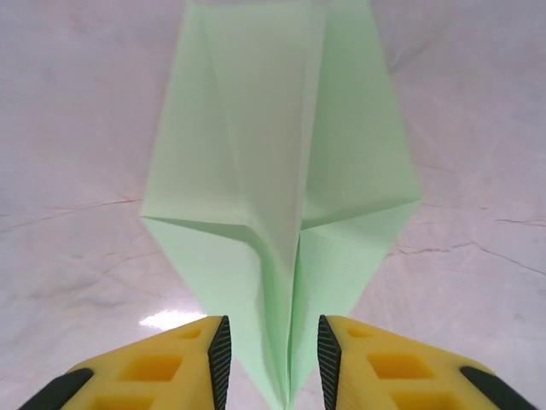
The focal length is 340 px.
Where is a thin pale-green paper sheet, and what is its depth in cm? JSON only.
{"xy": [283, 190], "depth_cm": 16.1}
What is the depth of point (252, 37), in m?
0.15
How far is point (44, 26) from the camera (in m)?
0.15
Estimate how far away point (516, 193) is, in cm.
16.0
